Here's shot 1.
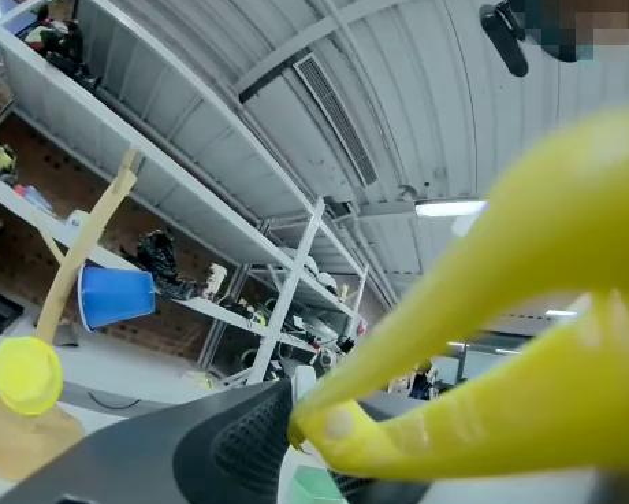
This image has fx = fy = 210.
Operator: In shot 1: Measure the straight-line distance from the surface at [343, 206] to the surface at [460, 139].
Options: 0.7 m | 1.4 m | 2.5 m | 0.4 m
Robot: 1.4 m
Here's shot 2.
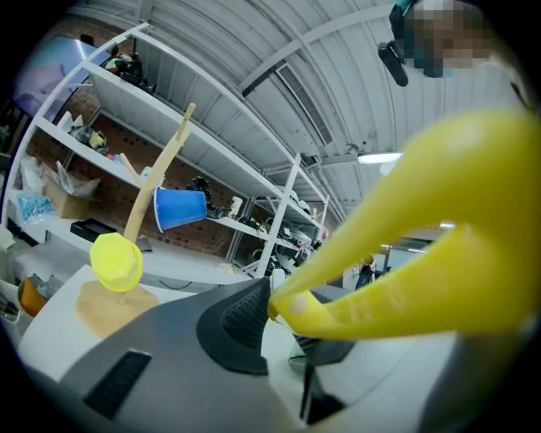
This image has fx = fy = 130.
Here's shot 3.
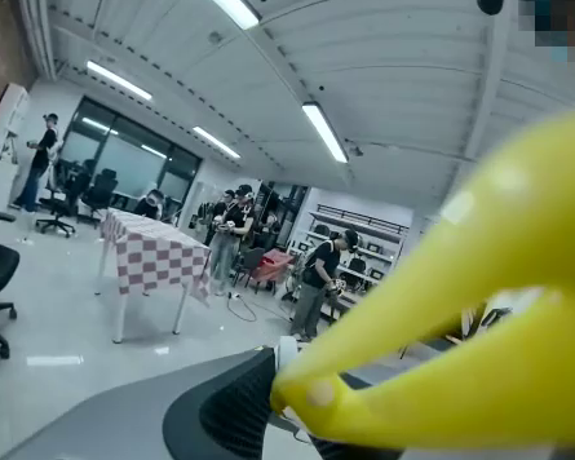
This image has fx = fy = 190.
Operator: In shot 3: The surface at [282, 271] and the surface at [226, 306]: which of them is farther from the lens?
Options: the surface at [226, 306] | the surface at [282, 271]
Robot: the surface at [282, 271]
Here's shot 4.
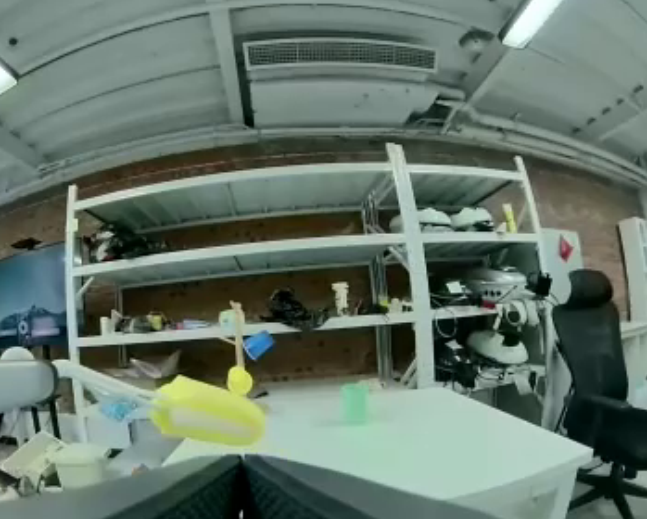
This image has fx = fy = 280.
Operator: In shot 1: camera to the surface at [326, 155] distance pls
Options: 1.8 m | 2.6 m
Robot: 1.8 m
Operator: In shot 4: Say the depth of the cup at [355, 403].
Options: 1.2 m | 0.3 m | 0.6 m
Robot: 0.6 m
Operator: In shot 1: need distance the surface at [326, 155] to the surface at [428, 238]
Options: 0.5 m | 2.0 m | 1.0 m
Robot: 2.0 m
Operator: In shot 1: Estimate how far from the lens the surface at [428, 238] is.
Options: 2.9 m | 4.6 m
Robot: 2.9 m
